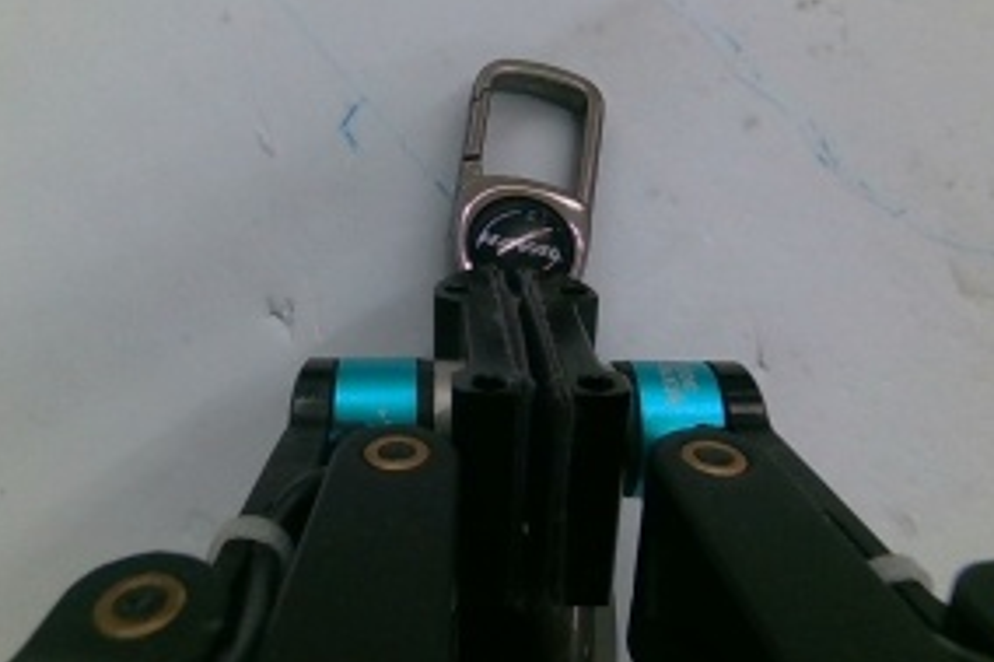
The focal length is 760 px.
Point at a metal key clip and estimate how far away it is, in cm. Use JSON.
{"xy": [526, 166], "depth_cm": 12.4}
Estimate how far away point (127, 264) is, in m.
0.120
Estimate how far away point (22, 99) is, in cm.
12.7
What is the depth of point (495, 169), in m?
0.124
